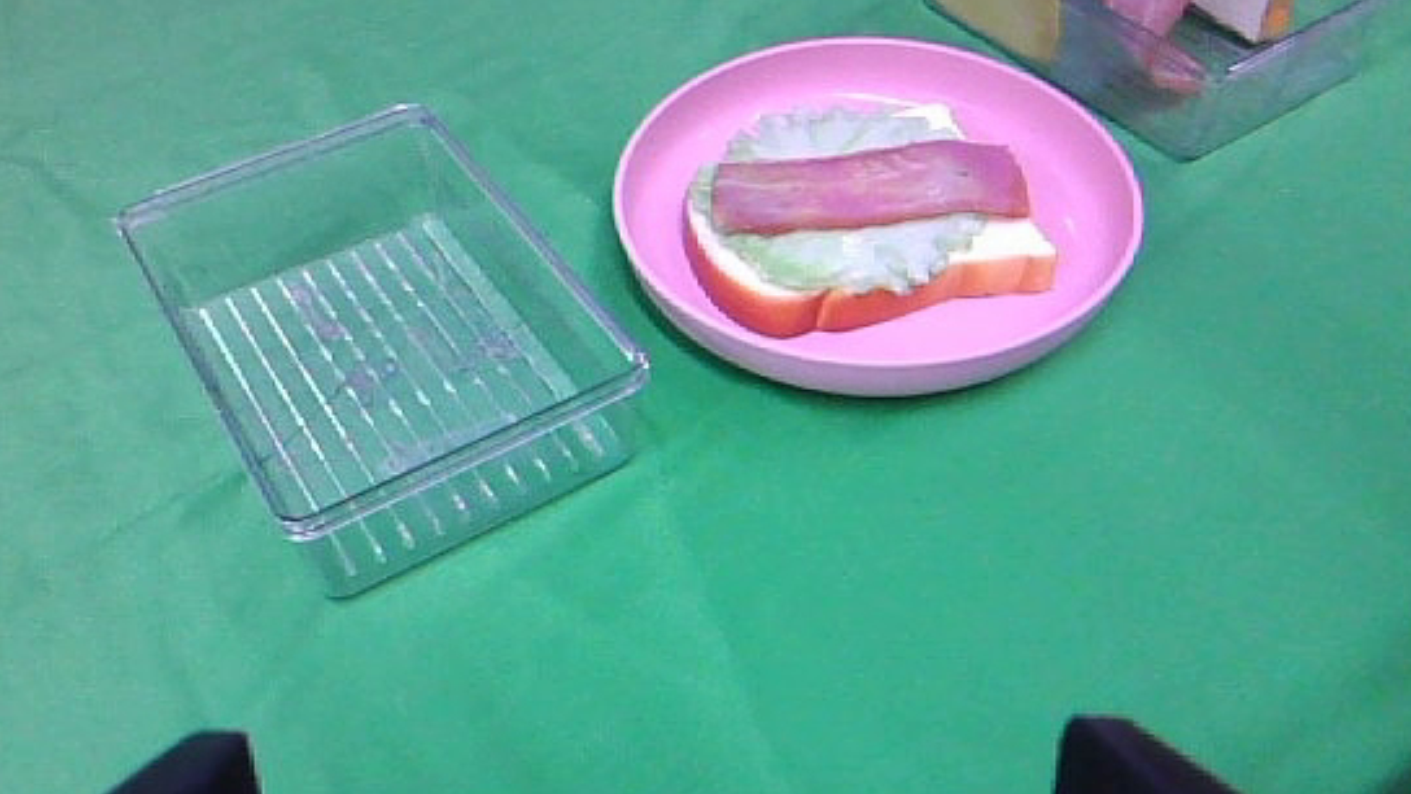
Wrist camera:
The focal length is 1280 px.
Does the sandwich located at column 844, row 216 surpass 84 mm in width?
yes

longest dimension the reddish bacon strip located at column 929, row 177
126 mm

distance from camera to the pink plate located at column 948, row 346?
497 mm

